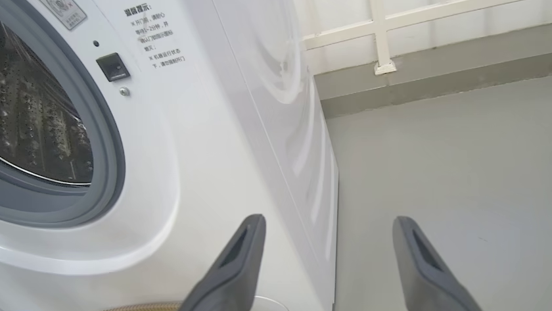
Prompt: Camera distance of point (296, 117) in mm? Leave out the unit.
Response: 484

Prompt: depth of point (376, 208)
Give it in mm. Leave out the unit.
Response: 674

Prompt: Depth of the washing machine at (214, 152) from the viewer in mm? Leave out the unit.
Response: 318

